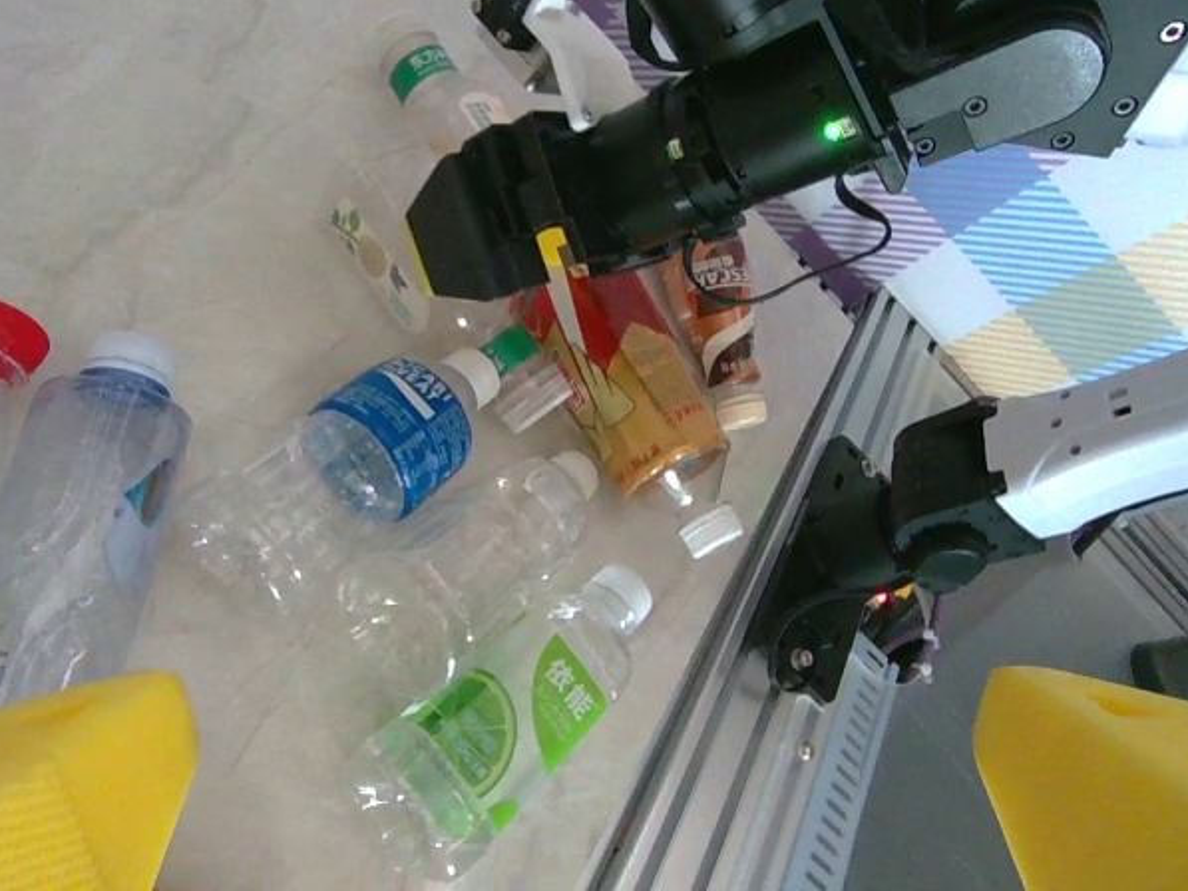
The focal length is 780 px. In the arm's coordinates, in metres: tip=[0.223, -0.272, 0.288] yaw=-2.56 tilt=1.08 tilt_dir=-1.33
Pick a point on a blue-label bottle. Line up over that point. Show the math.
Blue-label bottle: at (391, 434)
Going straight down, the gripper lands at: (203, 823)
Gap right in the picture ≈ 0.032 m
Gap up in the picture ≈ 0.142 m
Picture right, in the arm's axes = (cos(yaw), sin(yaw)) = (cos(-2.56), sin(-2.56)) = (-0.836, -0.549)
Picture up, in the arm's axes = (-sin(yaw), cos(yaw)) = (0.549, -0.836)
Move = gap right × picture right + gap up × picture up = 0.032 × (-0.836, -0.549) + 0.142 × (0.549, -0.836) = (0.051, -0.136) m
Target = tip + move = (0.223, -0.272) + (0.051, -0.136) = (0.274, -0.408) m
Length of the move = √(0.051² + (-0.136)²) = 0.145 m
Lined up before the move (within 0.02 m)? 0.145 ≥ 0.02, so no
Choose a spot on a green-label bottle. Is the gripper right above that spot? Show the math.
Green-label bottle: at (510, 712)
Going straight down, the gripper lands at: (203, 823)
Gap right in the picture ≈ 0.098 m
Gap up in the picture ≈ 0.038 m
Picture right, in the arm's axes = (cos(yaw), sin(yaw)) = (cos(-2.56), sin(-2.56)) = (-0.836, -0.549)
Picture up, in the arm's axes = (-sin(yaw), cos(yaw)) = (0.549, -0.836)
Move = gap right × picture right + gap up × picture up = 0.098 × (-0.836, -0.549) + 0.038 × (0.549, -0.836) = (-0.061, -0.086) m
Target = tip + move = (0.223, -0.272) + (-0.061, -0.086) = (0.162, -0.358) m
Length of the move = √((-0.061)² + (-0.086)²) = 0.105 m
Lined up (within 0.02 m)? 0.105 ≥ 0.02, so no
